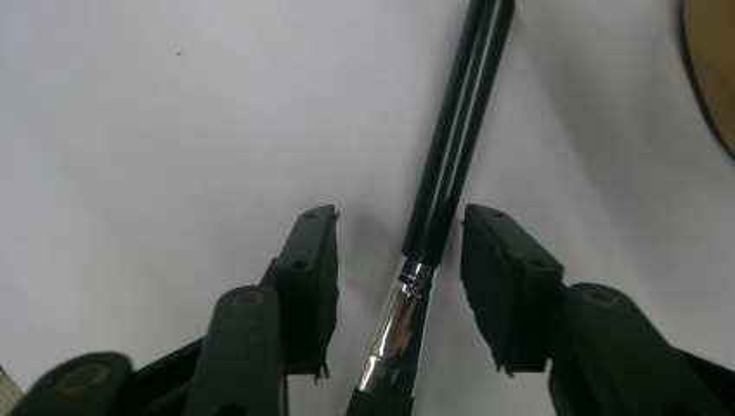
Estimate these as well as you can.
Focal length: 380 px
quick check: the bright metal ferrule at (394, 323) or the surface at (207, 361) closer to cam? The surface at (207, 361)
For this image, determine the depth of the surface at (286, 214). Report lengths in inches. 4.5 in
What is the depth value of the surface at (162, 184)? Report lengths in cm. 11.5 cm
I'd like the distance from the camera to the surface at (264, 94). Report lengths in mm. 109 mm
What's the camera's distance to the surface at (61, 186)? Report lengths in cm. 11.6 cm
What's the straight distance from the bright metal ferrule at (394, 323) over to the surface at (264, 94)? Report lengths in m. 0.075 m
